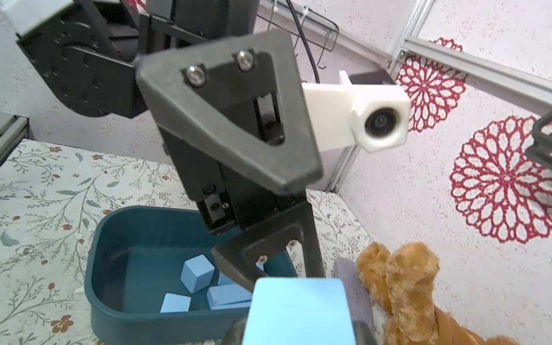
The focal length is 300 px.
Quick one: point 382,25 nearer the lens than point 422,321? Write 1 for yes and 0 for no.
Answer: 0
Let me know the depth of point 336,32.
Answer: 66.1 cm
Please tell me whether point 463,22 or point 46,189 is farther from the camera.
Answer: point 463,22
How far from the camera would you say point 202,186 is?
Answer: 15.8 cm
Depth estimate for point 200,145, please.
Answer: 10.9 cm
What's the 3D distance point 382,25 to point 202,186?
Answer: 71.8 cm
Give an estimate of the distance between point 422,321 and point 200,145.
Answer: 39.4 cm
